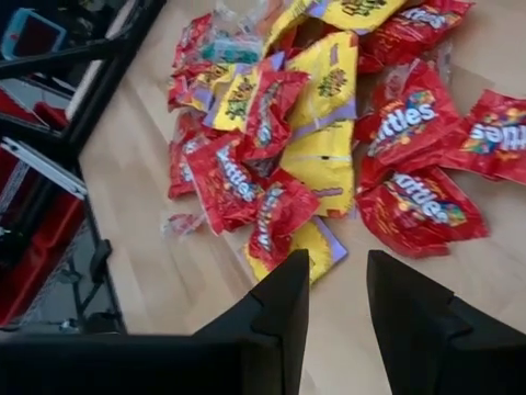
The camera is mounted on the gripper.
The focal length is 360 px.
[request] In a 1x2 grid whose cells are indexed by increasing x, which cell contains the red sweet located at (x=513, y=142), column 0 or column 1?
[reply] Column 1.
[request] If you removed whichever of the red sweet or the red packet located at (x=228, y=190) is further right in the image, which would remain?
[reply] The red packet.
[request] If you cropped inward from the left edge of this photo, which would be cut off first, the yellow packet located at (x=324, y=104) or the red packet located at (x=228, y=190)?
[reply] The red packet.
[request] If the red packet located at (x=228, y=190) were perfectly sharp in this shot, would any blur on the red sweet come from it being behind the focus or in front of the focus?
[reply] In front of the focus.
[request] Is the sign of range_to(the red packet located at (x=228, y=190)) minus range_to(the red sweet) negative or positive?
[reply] Positive.
